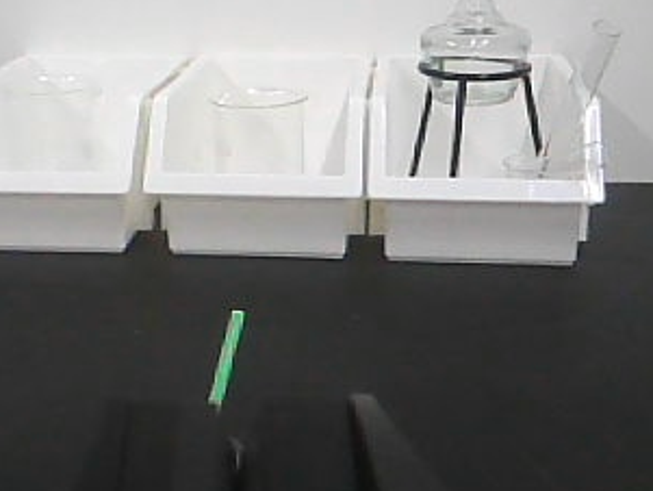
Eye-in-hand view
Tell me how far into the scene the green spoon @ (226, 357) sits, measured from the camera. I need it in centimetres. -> 61.0 centimetres
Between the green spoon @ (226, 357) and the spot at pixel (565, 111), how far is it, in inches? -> 13.2 inches
